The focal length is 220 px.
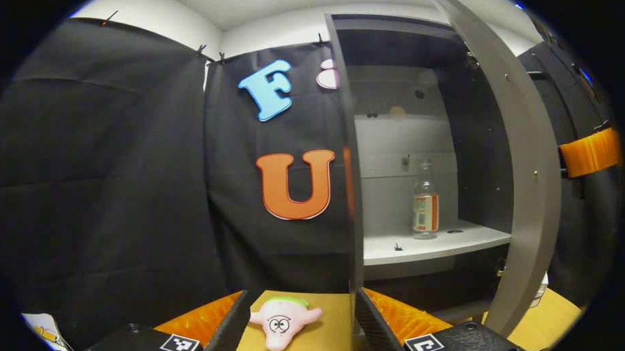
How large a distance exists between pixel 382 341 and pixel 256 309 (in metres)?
0.76

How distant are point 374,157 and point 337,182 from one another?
0.22 metres

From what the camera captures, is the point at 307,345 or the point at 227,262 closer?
the point at 307,345

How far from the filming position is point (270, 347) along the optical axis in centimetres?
36.4

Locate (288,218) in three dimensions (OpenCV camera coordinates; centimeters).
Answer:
(-9.1, 18.4, 80.6)

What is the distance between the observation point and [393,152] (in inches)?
23.89

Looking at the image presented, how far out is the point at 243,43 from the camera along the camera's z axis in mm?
998

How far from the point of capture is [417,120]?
0.60 metres

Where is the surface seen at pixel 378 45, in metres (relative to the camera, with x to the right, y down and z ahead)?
(0.178, -0.407, 0.470)

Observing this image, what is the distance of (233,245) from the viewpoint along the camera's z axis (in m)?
0.83

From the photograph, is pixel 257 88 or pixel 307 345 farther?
pixel 257 88

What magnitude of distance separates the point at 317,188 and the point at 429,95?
0.56 metres

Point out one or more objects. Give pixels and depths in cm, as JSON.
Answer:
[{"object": "bottle", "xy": [425, 197], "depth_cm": 41.4}, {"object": "pink plush toy", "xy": [283, 323], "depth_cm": 44.6}]

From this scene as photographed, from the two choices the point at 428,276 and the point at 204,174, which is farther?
the point at 204,174

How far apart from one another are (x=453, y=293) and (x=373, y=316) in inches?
20.36

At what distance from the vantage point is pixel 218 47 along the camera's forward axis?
1.00 metres

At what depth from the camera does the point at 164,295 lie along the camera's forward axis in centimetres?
52.1

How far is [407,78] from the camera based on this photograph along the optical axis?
2.024 ft
